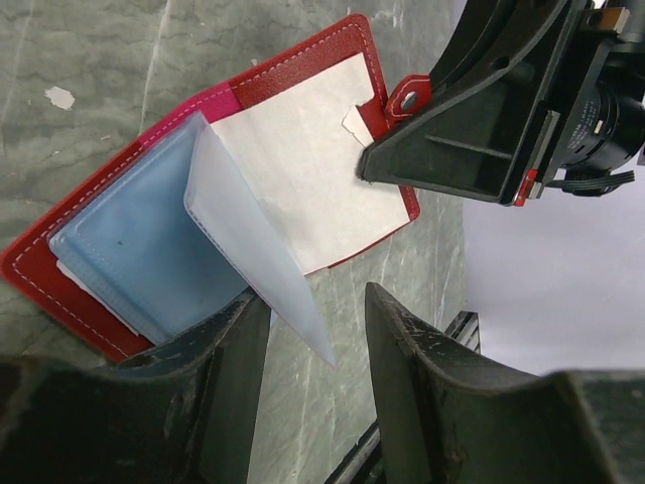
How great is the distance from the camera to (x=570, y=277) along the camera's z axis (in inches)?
20.29

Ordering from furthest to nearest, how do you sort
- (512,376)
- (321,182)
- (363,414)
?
(363,414) → (321,182) → (512,376)

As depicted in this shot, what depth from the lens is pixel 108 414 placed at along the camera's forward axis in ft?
0.142

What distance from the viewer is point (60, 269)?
0.116 metres

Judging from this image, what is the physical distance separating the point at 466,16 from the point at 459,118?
0.207 ft

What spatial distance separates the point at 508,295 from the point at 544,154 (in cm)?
41.8

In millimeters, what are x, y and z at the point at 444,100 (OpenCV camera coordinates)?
(56, -65, 177)

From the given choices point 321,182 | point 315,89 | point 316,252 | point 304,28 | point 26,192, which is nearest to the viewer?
point 26,192

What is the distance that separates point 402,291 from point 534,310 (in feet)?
1.001

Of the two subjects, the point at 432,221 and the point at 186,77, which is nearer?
the point at 186,77

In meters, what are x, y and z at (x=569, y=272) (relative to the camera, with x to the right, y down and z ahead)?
(0.327, 0.037, 0.515)

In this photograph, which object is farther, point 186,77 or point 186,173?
point 186,77

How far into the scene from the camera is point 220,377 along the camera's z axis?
3.28 inches

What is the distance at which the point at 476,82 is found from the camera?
0.177m

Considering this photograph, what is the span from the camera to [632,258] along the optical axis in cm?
47.4

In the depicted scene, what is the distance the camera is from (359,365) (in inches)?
11.30

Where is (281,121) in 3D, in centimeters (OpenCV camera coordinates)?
(-1.6, -4.8, 15.4)

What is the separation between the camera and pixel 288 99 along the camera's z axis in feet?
0.496

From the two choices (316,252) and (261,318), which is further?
(316,252)

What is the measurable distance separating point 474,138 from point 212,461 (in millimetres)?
180

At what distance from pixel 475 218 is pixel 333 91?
0.453 m

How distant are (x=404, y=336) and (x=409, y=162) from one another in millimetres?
111

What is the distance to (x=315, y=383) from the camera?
241 mm
